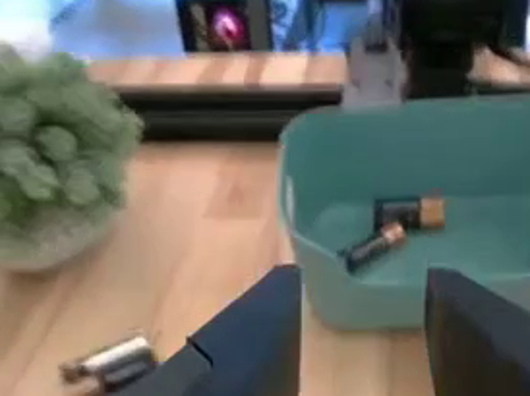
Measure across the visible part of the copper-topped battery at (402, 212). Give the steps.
Physical span ~ 4.8 cm
Edge pixels: (374, 212), (443, 212)
Apparent span = 443 - 374 = 69 px
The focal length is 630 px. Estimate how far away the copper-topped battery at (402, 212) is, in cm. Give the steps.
Depth = focal length * physical span / apparent span = 630 * 4.8 / 69 = 43.8 cm
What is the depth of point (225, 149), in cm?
54.5
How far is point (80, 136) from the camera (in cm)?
37.3
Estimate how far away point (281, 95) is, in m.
0.583
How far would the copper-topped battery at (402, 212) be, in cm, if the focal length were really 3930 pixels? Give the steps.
Depth = focal length * physical span / apparent span = 3930 * 4.8 / 69 = 273.4 cm
